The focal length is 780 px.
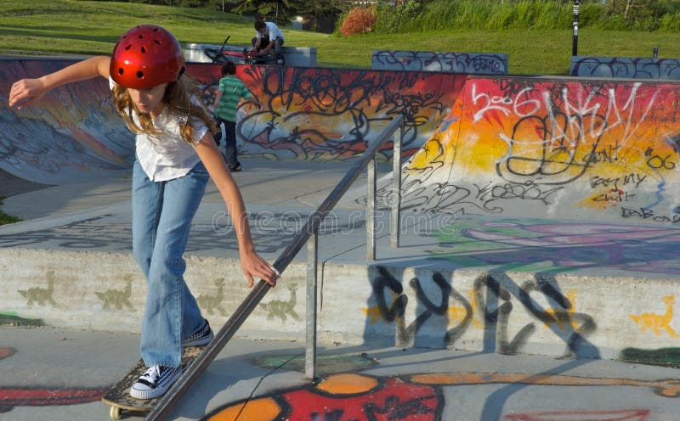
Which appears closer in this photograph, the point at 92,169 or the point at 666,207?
the point at 666,207

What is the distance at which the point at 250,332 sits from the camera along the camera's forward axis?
159 inches

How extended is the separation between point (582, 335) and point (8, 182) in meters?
8.44

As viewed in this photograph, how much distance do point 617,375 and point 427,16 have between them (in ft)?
120

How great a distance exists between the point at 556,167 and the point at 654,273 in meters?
4.31

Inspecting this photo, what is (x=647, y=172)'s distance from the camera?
7812 millimetres

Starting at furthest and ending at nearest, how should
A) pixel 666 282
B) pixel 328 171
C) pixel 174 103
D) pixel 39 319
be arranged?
1. pixel 328 171
2. pixel 39 319
3. pixel 666 282
4. pixel 174 103

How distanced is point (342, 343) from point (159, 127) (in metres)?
1.55

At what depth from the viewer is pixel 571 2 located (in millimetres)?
38312

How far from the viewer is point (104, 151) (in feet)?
40.0

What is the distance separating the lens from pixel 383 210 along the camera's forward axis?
6.51 meters

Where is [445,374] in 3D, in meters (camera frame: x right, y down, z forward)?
(0.48, 0.74, 3.51)

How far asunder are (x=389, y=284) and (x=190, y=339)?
1.01 meters

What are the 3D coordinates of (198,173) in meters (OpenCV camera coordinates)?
(-0.58, -0.15, 3.16)

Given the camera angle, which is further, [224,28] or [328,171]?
[224,28]

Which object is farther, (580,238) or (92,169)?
(92,169)

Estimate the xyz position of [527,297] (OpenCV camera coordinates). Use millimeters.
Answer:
(904, 420, 3744)

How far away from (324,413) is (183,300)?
2.42 feet

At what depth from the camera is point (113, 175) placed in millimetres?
11453

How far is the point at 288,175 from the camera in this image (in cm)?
1109

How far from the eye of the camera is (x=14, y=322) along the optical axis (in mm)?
4344

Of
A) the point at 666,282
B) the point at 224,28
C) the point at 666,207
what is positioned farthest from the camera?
the point at 224,28

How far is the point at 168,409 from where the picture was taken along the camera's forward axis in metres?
2.27
